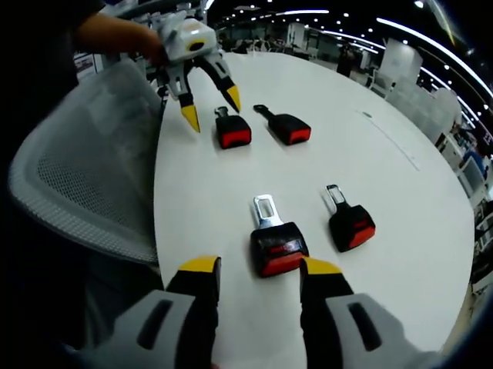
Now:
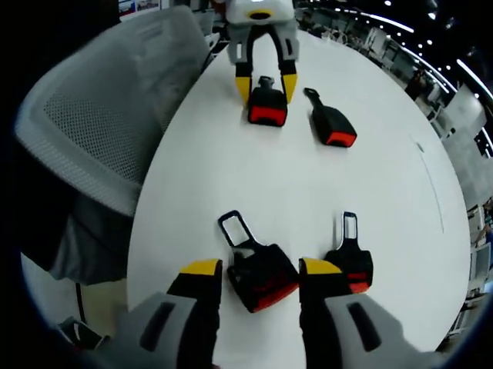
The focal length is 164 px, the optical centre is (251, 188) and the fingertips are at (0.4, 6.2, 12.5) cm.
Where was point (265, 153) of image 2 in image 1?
[244, 168]
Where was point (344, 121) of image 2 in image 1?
[296, 120]
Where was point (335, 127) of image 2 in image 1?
[292, 129]
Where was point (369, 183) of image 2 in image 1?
[336, 159]
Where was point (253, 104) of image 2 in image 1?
[222, 133]
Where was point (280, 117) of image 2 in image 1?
[246, 136]
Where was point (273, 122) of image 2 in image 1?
[242, 142]
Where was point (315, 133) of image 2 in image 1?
[277, 139]
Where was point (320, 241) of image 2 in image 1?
[318, 213]
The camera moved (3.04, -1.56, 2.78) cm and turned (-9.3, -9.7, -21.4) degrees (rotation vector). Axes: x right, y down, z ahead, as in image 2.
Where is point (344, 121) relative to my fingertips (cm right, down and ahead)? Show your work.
Match in image 1: (296, 120)
Lens distortion: too large to triangulate
Estimated depth ≈ 19.5 cm
Right of the camera ≈ 13.5 cm
Down from the camera ≈ -9.8 cm
Offset = (right, down, depth) - fingertips = (13.5, -9.8, 19.5) - (0.4, 6.2, 12.5) = (13.1, -16.0, 7.0) cm
Would closing now pinch that exact spot? no
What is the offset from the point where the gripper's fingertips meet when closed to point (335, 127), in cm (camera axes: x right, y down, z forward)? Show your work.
Match in image 1: (292, 129)
Lens distortion: too large to triangulate
Estimated depth ≈ 18.3 cm
Right of the camera ≈ 11.0 cm
Down from the camera ≈ -7.9 cm
Offset = (right, down, depth) - fingertips = (11.0, -7.9, 18.3) - (0.4, 6.2, 12.5) = (10.6, -14.1, 5.8) cm
Would closing now pinch that exact spot? no
